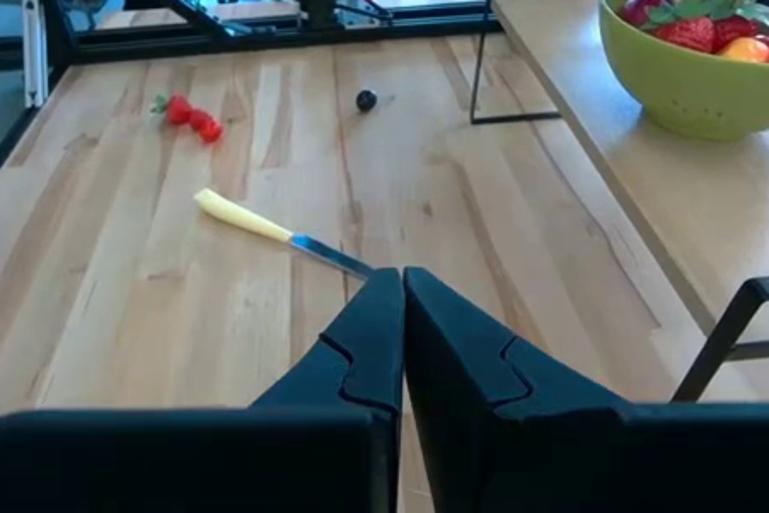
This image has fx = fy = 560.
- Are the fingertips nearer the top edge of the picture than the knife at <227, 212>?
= no
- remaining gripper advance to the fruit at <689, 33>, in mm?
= 219
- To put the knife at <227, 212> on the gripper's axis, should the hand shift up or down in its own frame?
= down
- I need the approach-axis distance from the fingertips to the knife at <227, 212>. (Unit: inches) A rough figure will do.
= 15
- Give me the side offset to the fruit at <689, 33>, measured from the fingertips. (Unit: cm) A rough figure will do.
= 17 right
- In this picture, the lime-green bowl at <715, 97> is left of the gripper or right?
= right
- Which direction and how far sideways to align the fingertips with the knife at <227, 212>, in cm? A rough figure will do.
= 13 left
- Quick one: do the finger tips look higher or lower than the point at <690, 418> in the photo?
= higher
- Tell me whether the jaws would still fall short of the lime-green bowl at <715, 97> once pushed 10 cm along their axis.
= yes
